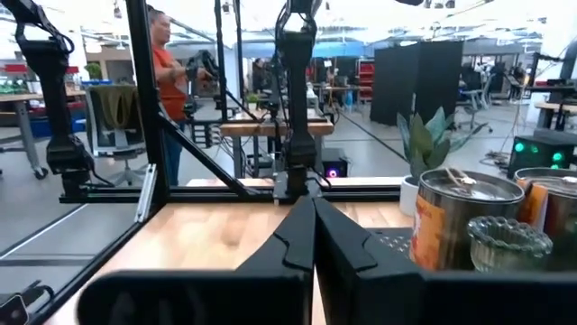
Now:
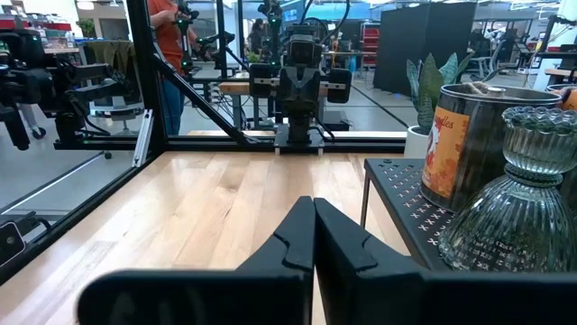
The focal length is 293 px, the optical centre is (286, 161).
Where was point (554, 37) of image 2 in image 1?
[541, 71]
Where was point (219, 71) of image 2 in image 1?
[220, 112]
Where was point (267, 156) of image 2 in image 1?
[266, 208]
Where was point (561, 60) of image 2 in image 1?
[549, 94]
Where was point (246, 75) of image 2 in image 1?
[245, 116]
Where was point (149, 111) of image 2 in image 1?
[152, 165]
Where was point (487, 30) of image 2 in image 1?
[476, 63]
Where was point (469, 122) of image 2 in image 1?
[444, 215]
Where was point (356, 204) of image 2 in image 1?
hidden
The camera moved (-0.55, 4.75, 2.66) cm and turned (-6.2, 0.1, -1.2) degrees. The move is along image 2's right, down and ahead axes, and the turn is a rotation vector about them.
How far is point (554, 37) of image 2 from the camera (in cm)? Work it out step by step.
In image 1: (541, 71)
Lens distortion: small
Corrected for the turn = (541, 71) rotated by (6.2, -0.1, 1.2) degrees = (552, 41)
Parallax in y = 41 - 37 = 4 px, too small to triangulate
Depth ~ 343.8 cm
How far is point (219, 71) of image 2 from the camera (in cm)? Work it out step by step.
In image 1: (220, 112)
Lens distortion: small
Corrected for the turn = (220, 112) rotated by (6.2, -0.1, 1.2) degrees = (219, 77)
Parallax in y = 77 - 71 = 6 px, too small to triangulate
Depth ~ 219.9 cm
